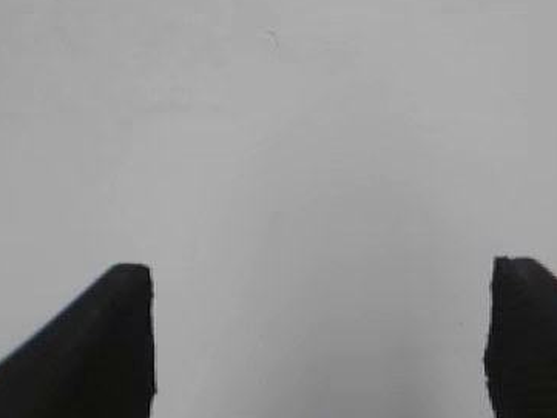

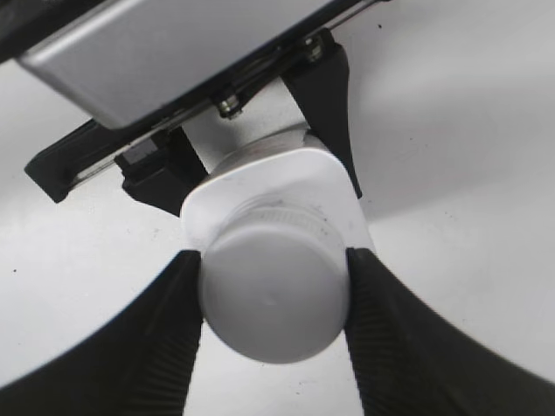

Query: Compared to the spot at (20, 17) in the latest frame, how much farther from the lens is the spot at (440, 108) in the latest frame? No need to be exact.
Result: around 14 cm
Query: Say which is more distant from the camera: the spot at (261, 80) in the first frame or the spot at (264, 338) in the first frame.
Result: the spot at (261, 80) in the first frame
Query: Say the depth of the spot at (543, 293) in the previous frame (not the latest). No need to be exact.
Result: around 10 cm
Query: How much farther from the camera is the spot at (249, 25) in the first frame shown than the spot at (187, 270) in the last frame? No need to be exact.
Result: 38 cm
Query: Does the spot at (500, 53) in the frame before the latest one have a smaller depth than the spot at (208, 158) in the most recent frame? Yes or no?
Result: no
